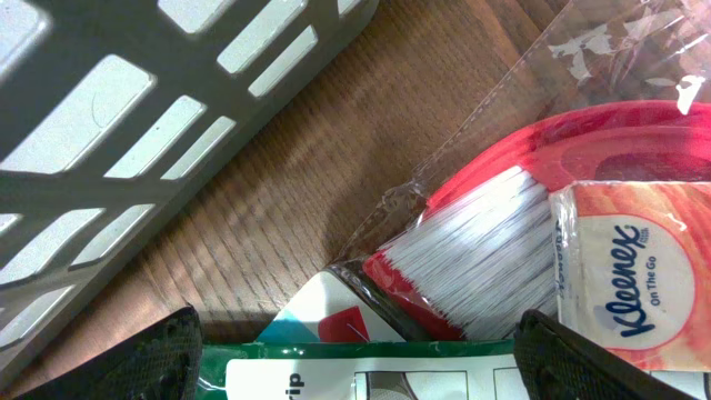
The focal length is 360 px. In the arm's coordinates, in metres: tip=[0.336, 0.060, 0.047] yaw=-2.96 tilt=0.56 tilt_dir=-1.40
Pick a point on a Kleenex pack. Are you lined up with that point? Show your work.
Kleenex pack: pixel (639, 277)
Going straight down, the gripper lands at: (355, 295)
Offset right in the image ≈ 0.081 m
Offset up in the image ≈ 0.014 m
Image right, in the arm's axes = (cos(yaw), sin(yaw)) = (cos(-2.96), sin(-2.96)) = (-0.984, -0.181)
Image up, in the arm's axes = (-sin(yaw), cos(yaw)) = (0.181, -0.984)
Move = offset right × image right + offset up × image up = 0.081 × (-0.984, -0.181) + 0.014 × (0.181, -0.984) = (-0.077, -0.028) m
New position = tip + move = (0.336, 0.060) + (-0.077, -0.028) = (0.259, 0.032) m
Distance to move = √((-0.077)² + (-0.028)²) = 0.082 m
Lined up (within 0.02 m)? 0.082 ≥ 0.02, so no
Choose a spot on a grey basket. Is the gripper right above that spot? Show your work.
Grey basket: pixel (167, 122)
Going straight down, the gripper lands at: (355, 295)
Offset right in the image ≈ -0.045 m
Offset up in the image ≈ 0.051 m
Image right, in the arm's axes = (cos(yaw), sin(yaw)) = (cos(-2.96), sin(-2.96)) = (-0.984, -0.181)
Image up, in the arm's axes = (-sin(yaw), cos(yaw)) = (0.181, -0.984)
Move = offset right × image right + offset up × image up = -0.045 × (-0.984, -0.181) + 0.051 × (0.181, -0.984) = (0.054, -0.042) m
New position = tip + move = (0.336, 0.060) + (0.054, -0.042) = (0.390, 0.018) m
Distance to move = √(0.054² + (-0.042)²) = 0.068 m
Lined up (within 0.02 m)? 0.068 ≥ 0.02, so no
